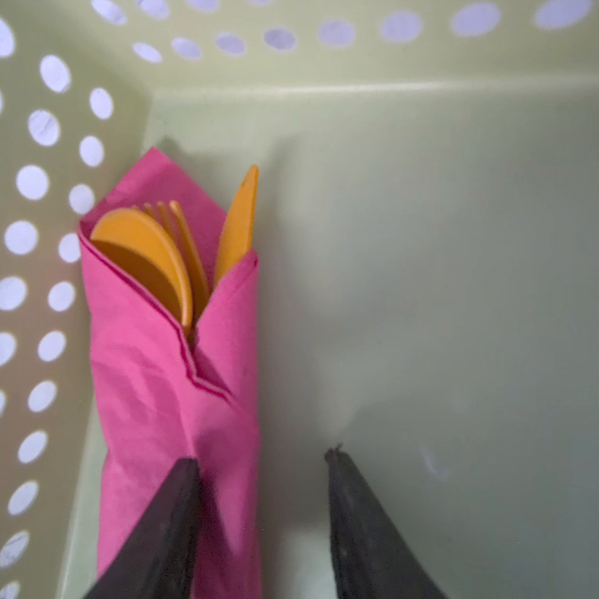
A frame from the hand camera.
how far sideways is the pale green perforated plastic basket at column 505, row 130 from the tool tip
Reply in plain English.
=> It's 0.061 m to the right.
How far is the pale green perforated plastic basket beyond where the jaws currently end, along the gripper axis? Reply in plain English.
=> Estimated 0.030 m.
For a student exercise: find the displacement, in the gripper frame, from the fingertips to the pink paper napkin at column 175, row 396. Reply in plain English.
=> Looks like 0.021 m to the left, 0.017 m up and 0.010 m forward.
From the end effector's own viewpoint, up or down to point at the pale green perforated plastic basket? Reply in plain English.
=> Up, in the image.
